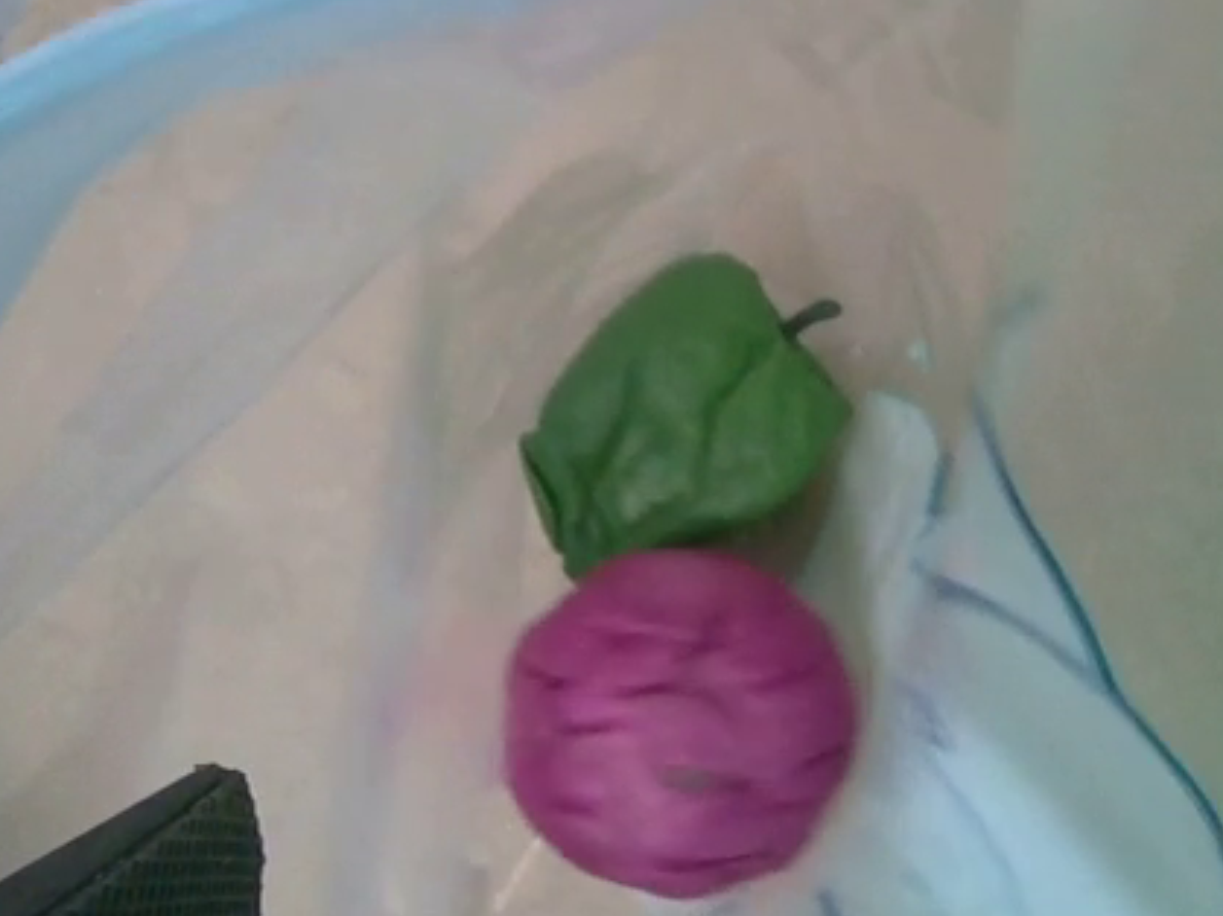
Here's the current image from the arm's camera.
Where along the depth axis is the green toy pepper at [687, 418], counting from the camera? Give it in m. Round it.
0.28 metres
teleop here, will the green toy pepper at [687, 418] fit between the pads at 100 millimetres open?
yes
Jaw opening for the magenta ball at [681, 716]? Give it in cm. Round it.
8 centimetres
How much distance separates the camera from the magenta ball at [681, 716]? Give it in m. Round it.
0.25 metres
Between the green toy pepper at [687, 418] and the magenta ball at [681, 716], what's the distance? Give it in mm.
74 millimetres
